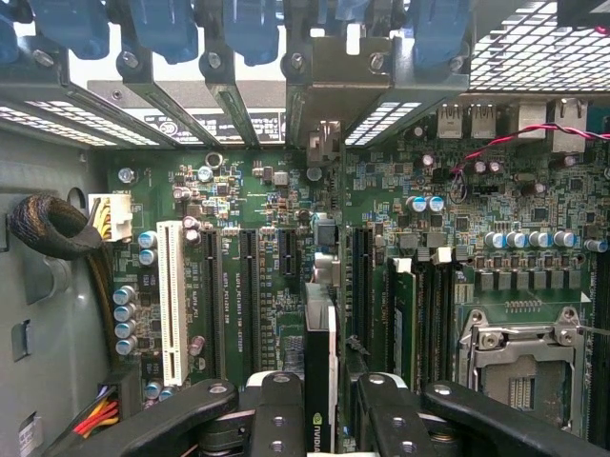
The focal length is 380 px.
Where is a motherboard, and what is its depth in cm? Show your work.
Location: (458, 276)
Opposite edges: (117, 304), (595, 278)
Span in pixels = √((595 − 117)² + (304 − 278)²) = 479 px
Physical span ≈ 27.2 cm
Distance = focal length × physical span / span in pixels = 380 × 27.2 / 479 = 21.6 cm
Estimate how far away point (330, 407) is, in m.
0.14
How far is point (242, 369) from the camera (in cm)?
21.0
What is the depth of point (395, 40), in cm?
9.3
